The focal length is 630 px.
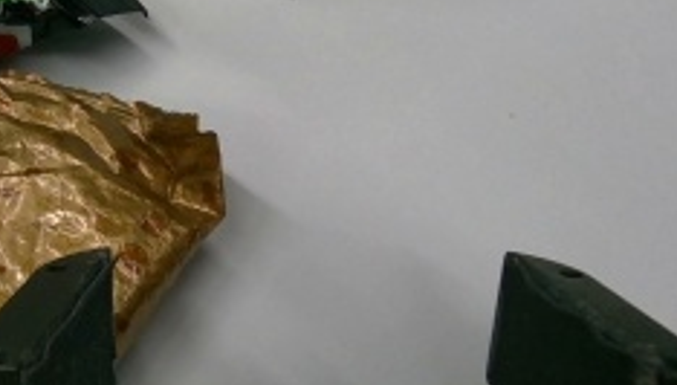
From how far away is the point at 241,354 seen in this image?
132 millimetres

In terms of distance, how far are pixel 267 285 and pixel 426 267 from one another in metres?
0.04

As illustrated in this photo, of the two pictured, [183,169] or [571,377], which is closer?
[571,377]

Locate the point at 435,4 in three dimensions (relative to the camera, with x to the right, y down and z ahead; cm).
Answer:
(3.1, -6.2, 22.0)

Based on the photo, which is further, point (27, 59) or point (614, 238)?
point (27, 59)

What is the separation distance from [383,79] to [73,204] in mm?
103

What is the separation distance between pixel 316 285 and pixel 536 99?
0.301 ft

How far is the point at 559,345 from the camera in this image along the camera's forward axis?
0.08m

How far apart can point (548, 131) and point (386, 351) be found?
0.09 meters

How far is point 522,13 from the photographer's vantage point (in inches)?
8.69

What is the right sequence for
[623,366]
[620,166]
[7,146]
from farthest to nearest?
1. [620,166]
2. [7,146]
3. [623,366]

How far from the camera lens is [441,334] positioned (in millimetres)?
141

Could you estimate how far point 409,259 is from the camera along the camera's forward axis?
15.3cm

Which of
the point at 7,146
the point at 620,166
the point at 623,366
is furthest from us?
the point at 620,166

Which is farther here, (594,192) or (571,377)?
(594,192)

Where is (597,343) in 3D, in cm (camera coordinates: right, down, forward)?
(2.9, 1.7, 7.6)

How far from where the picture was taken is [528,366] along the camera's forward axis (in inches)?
3.51

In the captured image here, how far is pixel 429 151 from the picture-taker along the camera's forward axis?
176mm

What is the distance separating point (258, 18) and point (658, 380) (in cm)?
16.8

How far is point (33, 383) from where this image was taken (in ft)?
0.20

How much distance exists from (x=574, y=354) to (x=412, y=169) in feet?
0.31

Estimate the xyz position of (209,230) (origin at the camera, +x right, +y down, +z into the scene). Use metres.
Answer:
(-0.028, 0.008, 0.136)

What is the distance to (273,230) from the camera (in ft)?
0.50
